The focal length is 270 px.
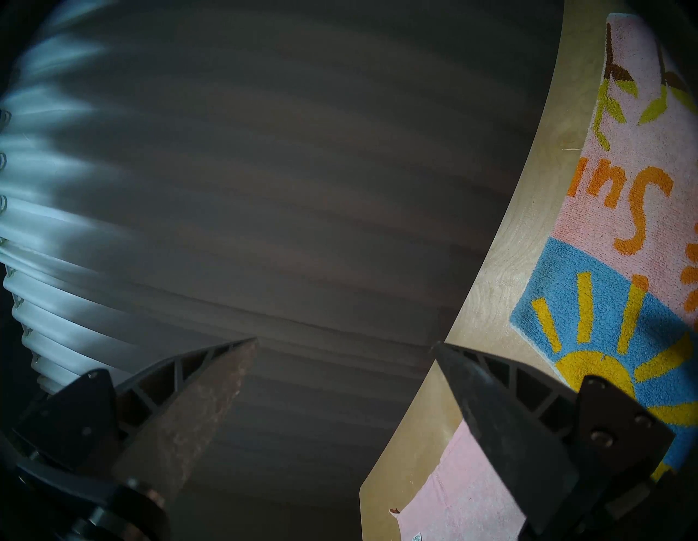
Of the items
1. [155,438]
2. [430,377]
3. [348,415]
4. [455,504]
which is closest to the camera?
[155,438]

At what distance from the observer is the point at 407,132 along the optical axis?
0.78m

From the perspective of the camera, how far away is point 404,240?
0.94 meters

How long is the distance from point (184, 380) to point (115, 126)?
115.4 cm

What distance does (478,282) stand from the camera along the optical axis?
0.39m

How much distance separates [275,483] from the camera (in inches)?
61.95

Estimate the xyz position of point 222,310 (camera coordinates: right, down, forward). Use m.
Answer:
(-0.497, 0.174, 1.052)

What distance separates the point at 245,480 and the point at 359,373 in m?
1.26

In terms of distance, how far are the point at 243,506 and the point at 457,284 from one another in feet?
7.15

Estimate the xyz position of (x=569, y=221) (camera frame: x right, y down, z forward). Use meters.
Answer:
(0.222, -0.046, 0.232)

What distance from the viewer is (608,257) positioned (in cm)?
18.8

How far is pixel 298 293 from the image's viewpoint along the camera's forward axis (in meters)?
1.02

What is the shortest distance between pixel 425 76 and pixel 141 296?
1329mm

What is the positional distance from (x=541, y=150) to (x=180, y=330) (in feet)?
4.33

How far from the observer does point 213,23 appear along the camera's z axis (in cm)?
63.3

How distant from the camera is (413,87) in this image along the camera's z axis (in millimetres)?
723

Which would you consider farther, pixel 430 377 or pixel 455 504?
pixel 430 377

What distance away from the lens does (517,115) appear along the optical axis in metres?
0.75

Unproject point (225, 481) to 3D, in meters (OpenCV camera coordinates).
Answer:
(-0.831, 1.484, 1.598)

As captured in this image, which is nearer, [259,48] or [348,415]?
[259,48]

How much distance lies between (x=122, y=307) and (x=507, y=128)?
1.66 metres

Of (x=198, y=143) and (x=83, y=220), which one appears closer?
(x=198, y=143)

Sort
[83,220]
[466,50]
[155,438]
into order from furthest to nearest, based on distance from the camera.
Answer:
1. [83,220]
2. [466,50]
3. [155,438]
